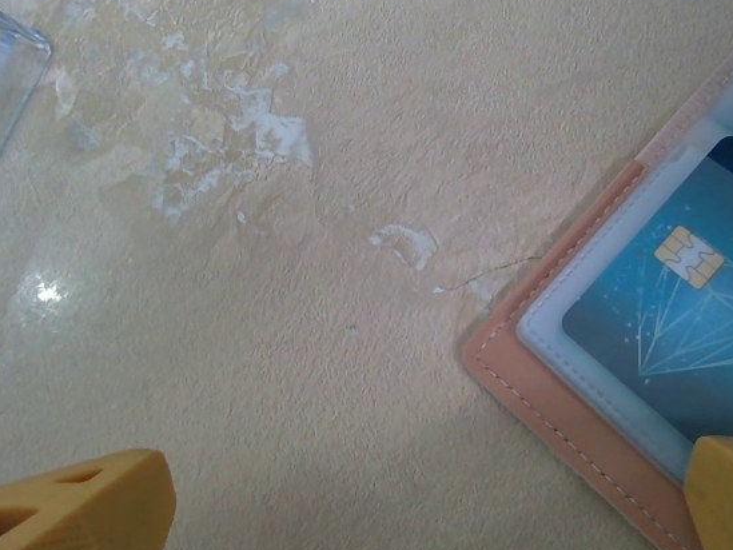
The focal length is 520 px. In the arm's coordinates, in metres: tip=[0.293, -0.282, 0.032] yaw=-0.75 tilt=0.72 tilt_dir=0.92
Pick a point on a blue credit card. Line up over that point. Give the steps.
Blue credit card: at (720, 313)
Spot straight below the gripper: (429, 459)
Offset right in the picture ≈ 0.057 m
Offset up in the picture ≈ 0.028 m
Picture right, in the arm's axes = (cos(yaw), sin(yaw)) = (cos(-0.75), sin(-0.75)) = (0.732, -0.682)
Picture up, in the arm's axes = (-sin(yaw), cos(yaw)) = (0.682, 0.732)
Move = offset right × picture right + offset up × picture up = 0.057 × (0.732, -0.682) + 0.028 × (0.682, 0.732) = (0.061, -0.018) m
New position = tip + move = (0.293, -0.282) + (0.061, -0.018) = (0.354, -0.300) m
Distance to move = √(0.061² + (-0.018)²) = 0.064 m
Lined up to begin with (within 0.02 m)? 0.064 ≥ 0.02, so no
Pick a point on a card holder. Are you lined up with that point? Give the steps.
Card holder: at (618, 471)
Spot straight below the gripper: (429, 459)
Offset right in the picture ≈ 0.038 m
Offset up in the picture ≈ -0.001 m
Picture right, in the arm's axes = (cos(yaw), sin(yaw)) = (cos(-0.75), sin(-0.75)) = (0.732, -0.682)
Picture up, in the arm's axes = (-sin(yaw), cos(yaw)) = (0.682, 0.732)
Move = offset right × picture right + offset up × picture up = 0.038 × (0.732, -0.682) + (-0.001) × (0.682, 0.732) = (0.027, -0.027) m
New position = tip + move = (0.293, -0.282) + (0.027, -0.027) = (0.320, -0.309) m
Distance to move = √(0.027² + (-0.027)²) = 0.038 m
Lined up (within 0.02 m)? 0.038 ≥ 0.02, so no
